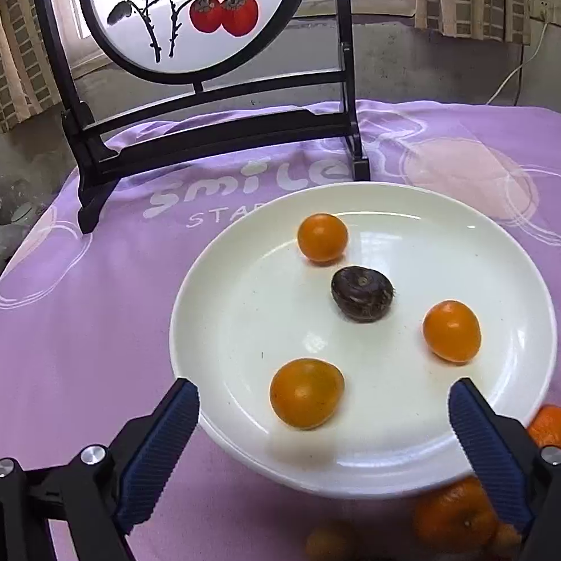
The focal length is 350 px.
- If the screen darkens row by row starting at the bottom, which of the orange fruit near x=307, y=393 or the dark brown round fruit near x=363, y=295 goes dark first?
- the orange fruit
- If a lidar swept both from the same distance, which of the white plate near x=214, y=286 or the dark brown round fruit near x=363, y=295 would it hit with more beams?
- the white plate
- Which would use up less space in a suitcase: the white plate near x=214, y=286 or the dark brown round fruit near x=363, y=295?
- the dark brown round fruit
- Scanning the photo from top to bottom, which of the dark brown round fruit near x=363, y=295 or the orange fruit near x=307, y=393 would you reach first?
- the dark brown round fruit
